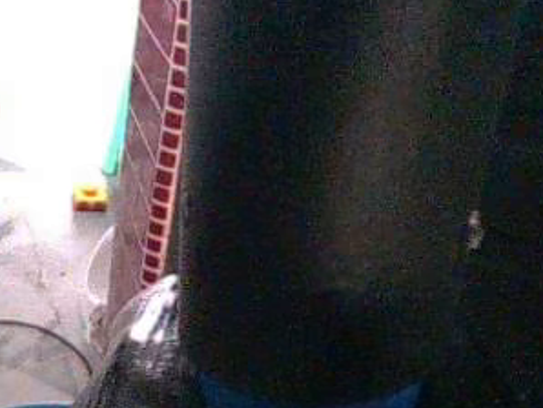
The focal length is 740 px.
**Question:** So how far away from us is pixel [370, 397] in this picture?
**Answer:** 6.4cm

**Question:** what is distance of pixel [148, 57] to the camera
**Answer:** 74.7cm

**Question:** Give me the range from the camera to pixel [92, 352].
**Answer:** 113.2cm

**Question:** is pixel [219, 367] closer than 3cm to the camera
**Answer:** no

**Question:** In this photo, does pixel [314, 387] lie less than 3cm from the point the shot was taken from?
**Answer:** no

